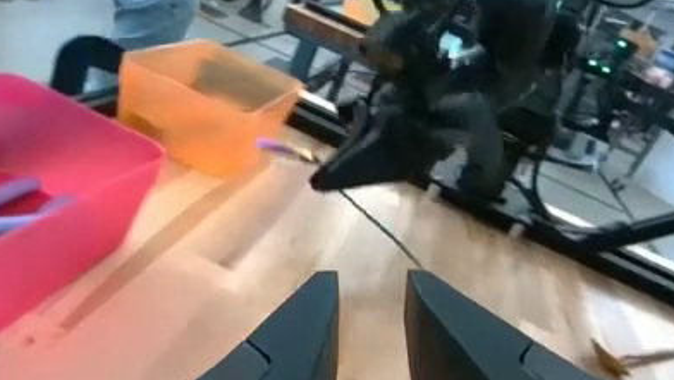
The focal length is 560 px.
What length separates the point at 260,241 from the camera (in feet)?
1.40

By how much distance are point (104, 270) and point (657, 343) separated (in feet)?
1.69

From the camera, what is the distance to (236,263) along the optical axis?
15.28 inches

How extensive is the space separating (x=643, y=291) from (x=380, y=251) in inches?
14.49

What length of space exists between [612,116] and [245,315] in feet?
5.86

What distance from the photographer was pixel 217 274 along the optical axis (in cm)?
37.0

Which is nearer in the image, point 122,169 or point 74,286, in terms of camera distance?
point 74,286

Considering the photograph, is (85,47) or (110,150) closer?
(110,150)

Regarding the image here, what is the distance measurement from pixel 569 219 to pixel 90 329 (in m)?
0.60

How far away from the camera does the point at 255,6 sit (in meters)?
5.56

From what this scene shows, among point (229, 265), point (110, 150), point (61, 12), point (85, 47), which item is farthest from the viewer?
point (61, 12)

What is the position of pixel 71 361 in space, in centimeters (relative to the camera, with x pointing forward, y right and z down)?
(26.2, -12.7, 8.2)

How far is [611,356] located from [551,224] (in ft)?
0.75

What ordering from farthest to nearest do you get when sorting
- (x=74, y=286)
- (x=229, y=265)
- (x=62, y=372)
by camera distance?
(x=229, y=265)
(x=74, y=286)
(x=62, y=372)

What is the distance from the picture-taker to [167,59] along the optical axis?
0.56 metres

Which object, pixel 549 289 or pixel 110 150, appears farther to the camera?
pixel 549 289

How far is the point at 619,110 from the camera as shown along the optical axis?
1788mm

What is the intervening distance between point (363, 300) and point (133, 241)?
0.17m

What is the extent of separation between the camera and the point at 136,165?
1.148 ft

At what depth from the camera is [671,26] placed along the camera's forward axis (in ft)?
15.33

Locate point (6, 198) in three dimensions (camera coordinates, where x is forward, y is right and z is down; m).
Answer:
(0.338, -0.204, 0.005)

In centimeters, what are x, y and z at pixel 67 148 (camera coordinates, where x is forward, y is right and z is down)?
(36.1, -17.7, -2.7)

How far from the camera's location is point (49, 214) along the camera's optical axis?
24.7cm
